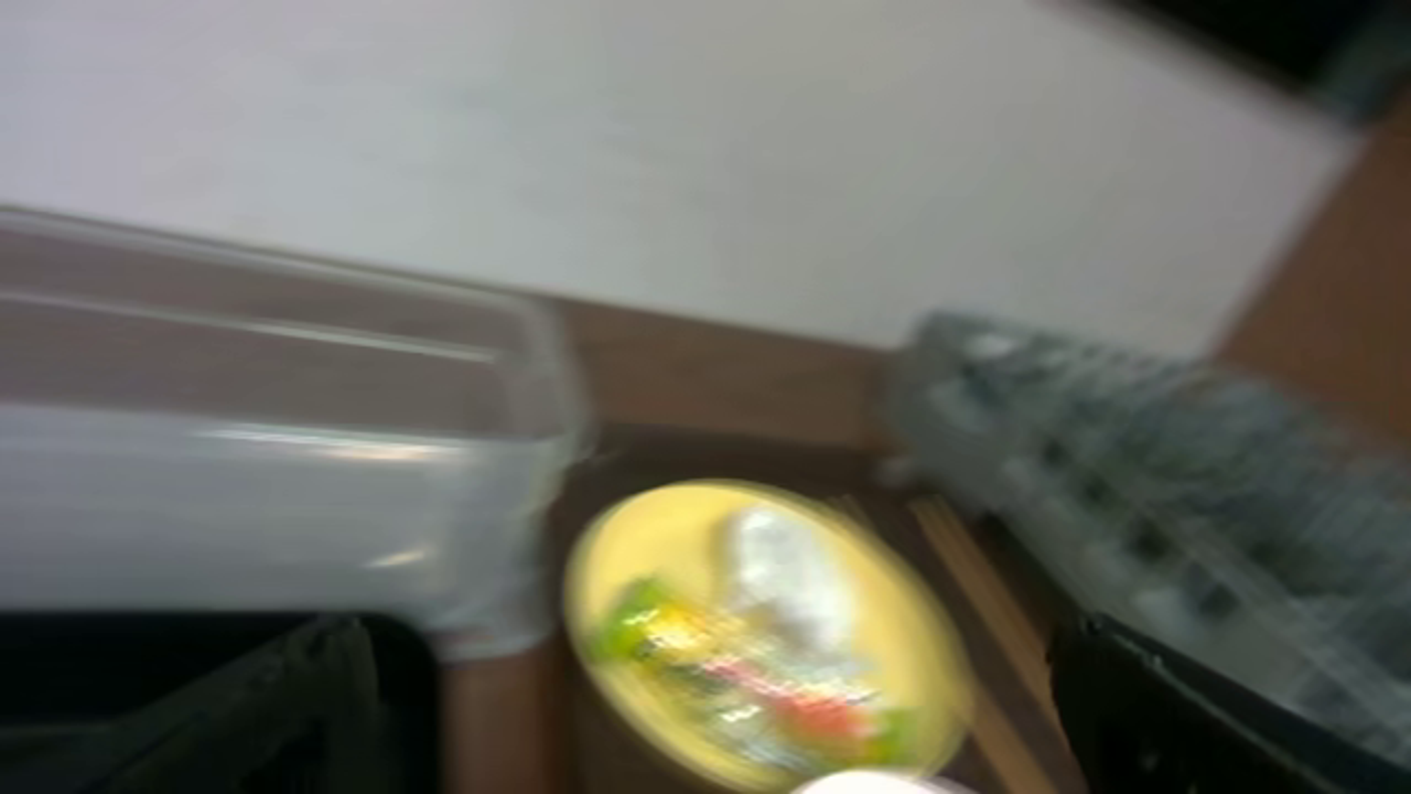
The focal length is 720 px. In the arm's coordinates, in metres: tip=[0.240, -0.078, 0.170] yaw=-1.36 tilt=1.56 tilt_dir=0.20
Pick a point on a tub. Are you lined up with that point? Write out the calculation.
Tub: pixel (263, 486)
Spot straight below the gripper: below the picture
Gap right in the picture ≈ -0.113 m
Gap up in the picture ≈ 0.115 m
Picture right, in the arm's axes = (cos(yaw), sin(yaw)) = (cos(-1.36), sin(-1.36)) = (0.209, -0.978)
Picture up, in the arm's axes = (-sin(yaw), cos(yaw)) = (0.978, 0.209)
Move = gap right * picture right + gap up * picture up = -0.113 * (0.209, -0.978) + 0.115 * (0.978, 0.209) = (0.089, 0.135) m
Target = tip + move = (0.240, -0.078) + (0.089, 0.135) = (0.329, 0.057) m
Length of the move = sqrt(0.089^2 + 0.135^2) = 0.162 m
Lined up (within 0.02 m)? 0.162 >= 0.02, so no
